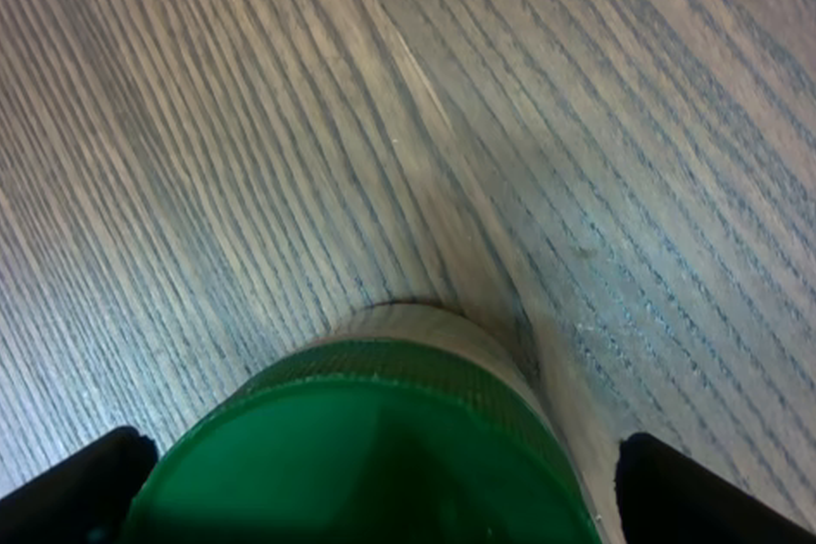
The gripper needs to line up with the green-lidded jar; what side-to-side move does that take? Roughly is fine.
Left by 2 millimetres.
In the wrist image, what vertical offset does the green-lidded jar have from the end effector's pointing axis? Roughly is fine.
Up by 19 millimetres.
